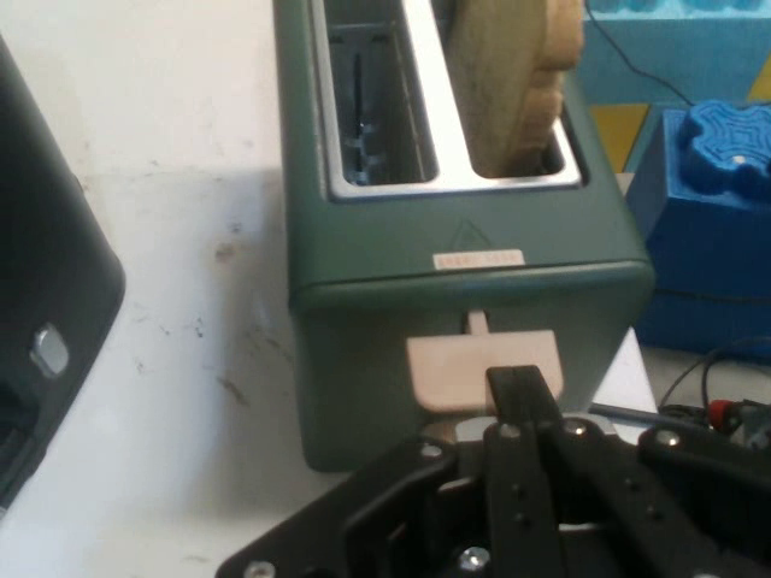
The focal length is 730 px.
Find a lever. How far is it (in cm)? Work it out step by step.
Position in the image: (463, 366)
Opposite edges: (410, 373), (556, 348)
Size in pixels = sqrt((556 - 410)^2 + (373 - 348)^2) = 148 px
Real size: about 5.0 cm
Depth = focal length * real size / size in pixels = 730 * 5.0 / 148 = 24.7 cm
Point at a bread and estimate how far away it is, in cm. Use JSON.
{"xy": [512, 84], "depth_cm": 28.4}
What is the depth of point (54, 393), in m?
0.356
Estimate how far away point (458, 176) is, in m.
0.267
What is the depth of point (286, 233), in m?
0.262
